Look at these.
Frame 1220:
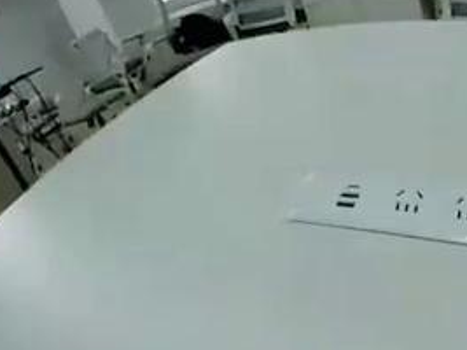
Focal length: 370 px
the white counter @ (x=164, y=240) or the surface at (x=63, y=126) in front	the white counter @ (x=164, y=240)
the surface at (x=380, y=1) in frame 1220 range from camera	213.6 centimetres
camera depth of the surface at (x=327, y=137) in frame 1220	34.4 centimetres
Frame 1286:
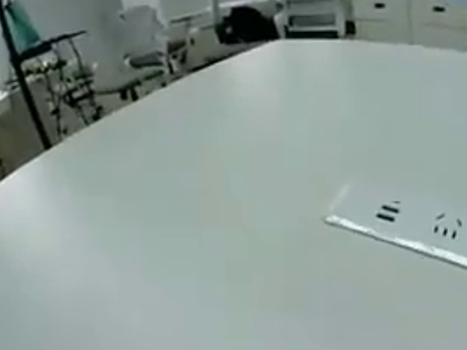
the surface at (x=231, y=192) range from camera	30.3 centimetres
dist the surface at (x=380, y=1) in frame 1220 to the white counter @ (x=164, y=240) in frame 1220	244.4 centimetres
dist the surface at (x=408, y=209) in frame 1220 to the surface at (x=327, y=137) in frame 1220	13.1 centimetres
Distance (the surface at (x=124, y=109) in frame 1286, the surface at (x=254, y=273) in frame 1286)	48.1 centimetres
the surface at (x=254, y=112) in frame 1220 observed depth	45.3 centimetres
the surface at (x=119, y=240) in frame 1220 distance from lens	31.3 centimetres
